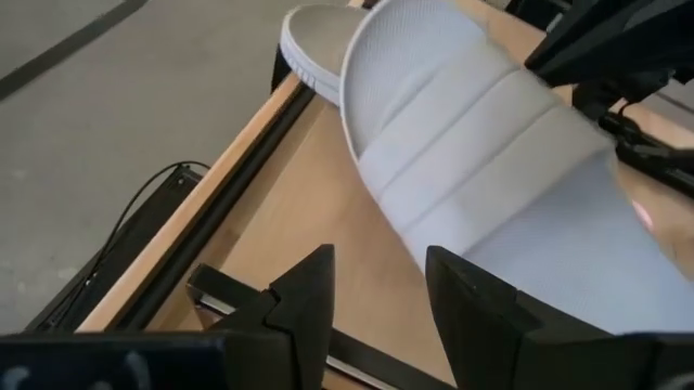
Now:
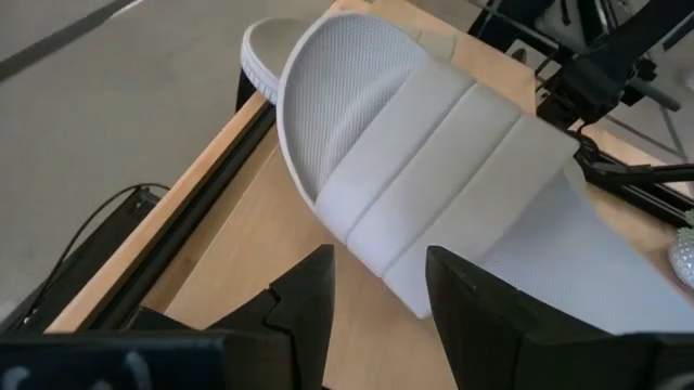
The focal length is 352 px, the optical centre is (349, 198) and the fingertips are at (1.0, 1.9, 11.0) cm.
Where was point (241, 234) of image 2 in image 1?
[279, 208]
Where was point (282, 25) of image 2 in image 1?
[318, 11]
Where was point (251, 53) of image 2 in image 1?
[289, 38]
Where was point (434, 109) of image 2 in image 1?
[469, 92]
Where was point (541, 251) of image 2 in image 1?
[558, 232]
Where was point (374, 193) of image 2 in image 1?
[404, 164]
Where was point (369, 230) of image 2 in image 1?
[398, 193]
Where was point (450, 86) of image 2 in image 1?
[490, 70]
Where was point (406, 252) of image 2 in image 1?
[425, 217]
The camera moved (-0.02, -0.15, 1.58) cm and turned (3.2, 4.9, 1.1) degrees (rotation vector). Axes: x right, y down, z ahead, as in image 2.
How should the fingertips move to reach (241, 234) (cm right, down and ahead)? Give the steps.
In image 1: (279, 208)
Lens distortion: small
With the camera's turn undone = (279, 208) rotated by (-3.2, -4.9, -1.1) degrees = (247, 230)
Disparity in x = 247 - 241 = 6 px, too small to triangulate
Estimated depth ~ 17.9 cm
Right of the camera = (x - centre x) * depth / focal length = (241 - 349) * 17.9 / 352 = -5.5 cm
Down from the camera = (y - centre y) * depth / focal length = (234 - 198) * 17.9 / 352 = 1.8 cm
From the fingertips = (right, down, depth) - fingertips = (-5.5, 1.8, 17.9) - (1.0, 1.9, 11.0) = (-6.5, -0.1, 6.9) cm
Between the fingers? no
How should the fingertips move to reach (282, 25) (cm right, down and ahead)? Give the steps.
In image 1: (318, 11)
Lens distortion: small
With the camera's turn undone = (318, 11) rotated by (-3.2, -4.9, -1.1) degrees = (285, 34)
Disparity in y = 34 - 25 = 9 px, too small to triangulate
Estimated depth ~ 24.4 cm
Right of the camera = (x - centre x) * depth / focal length = (282 - 349) * 24.4 / 352 = -4.6 cm
Down from the camera = (y - centre y) * depth / focal length = (25 - 198) * 24.4 / 352 = -12.0 cm
From the fingertips = (right, down, depth) - fingertips = (-4.6, -12.0, 24.4) - (1.0, 1.9, 11.0) = (-5.6, -13.9, 13.4) cm
Between the fingers? no
